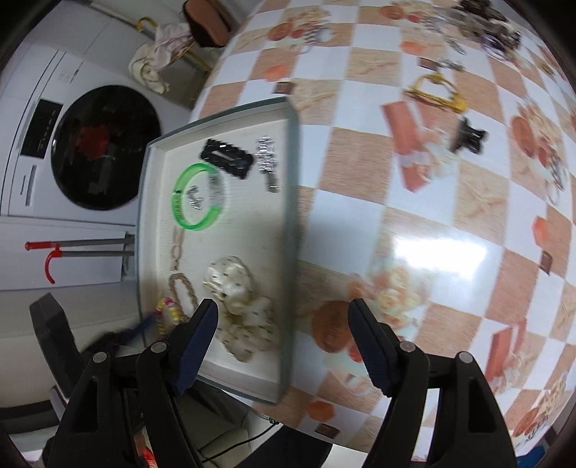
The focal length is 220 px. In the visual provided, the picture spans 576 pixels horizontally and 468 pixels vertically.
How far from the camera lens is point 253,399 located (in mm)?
180

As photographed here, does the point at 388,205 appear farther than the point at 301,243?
No

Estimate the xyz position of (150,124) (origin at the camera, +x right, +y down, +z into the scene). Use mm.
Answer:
(-538, -495, 686)

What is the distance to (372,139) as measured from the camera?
174mm

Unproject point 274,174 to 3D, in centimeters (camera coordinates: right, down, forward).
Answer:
(-0.8, -6.8, 20.5)

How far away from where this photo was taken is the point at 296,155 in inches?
7.57

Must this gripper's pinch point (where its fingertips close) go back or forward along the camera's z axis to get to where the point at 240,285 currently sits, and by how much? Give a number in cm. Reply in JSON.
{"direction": "forward", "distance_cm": 7.0}

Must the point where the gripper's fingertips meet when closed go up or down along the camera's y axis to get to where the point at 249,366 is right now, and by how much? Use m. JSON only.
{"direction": "down", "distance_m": 0.097}

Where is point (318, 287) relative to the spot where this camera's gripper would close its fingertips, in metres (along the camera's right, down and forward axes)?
(0.031, 0.001, 0.064)

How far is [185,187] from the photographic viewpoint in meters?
0.25

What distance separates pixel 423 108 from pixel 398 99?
2.6cm

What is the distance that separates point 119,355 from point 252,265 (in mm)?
172

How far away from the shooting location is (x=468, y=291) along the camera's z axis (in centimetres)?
13.8

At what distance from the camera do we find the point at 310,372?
19.3cm

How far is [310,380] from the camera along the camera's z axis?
7.58 inches

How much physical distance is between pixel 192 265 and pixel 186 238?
1.33 inches

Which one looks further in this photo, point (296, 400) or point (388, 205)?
point (296, 400)

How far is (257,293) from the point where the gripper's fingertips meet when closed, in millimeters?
86

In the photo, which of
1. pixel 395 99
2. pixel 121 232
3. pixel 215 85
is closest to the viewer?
pixel 395 99

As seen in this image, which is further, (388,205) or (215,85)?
(215,85)

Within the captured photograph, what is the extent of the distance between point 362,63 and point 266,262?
0.799 ft

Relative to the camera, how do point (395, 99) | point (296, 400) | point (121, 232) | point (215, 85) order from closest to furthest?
point (395, 99)
point (296, 400)
point (215, 85)
point (121, 232)

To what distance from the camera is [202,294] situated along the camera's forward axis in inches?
9.34

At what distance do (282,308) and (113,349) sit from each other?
0.589 feet

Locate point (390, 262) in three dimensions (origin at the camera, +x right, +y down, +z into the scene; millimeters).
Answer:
(89, 14, 169)

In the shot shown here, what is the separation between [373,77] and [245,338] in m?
0.29

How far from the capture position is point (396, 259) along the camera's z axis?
6.54 inches
